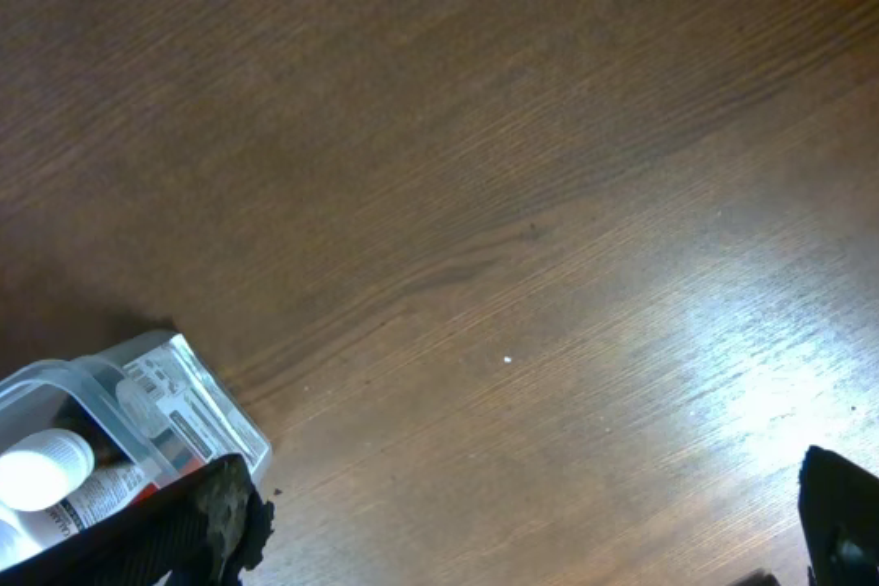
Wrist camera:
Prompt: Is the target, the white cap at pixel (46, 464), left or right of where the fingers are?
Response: Left

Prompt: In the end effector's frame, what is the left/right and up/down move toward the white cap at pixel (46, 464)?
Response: 8 in left / 3 in down

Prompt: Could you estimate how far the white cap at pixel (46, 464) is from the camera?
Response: 9 in

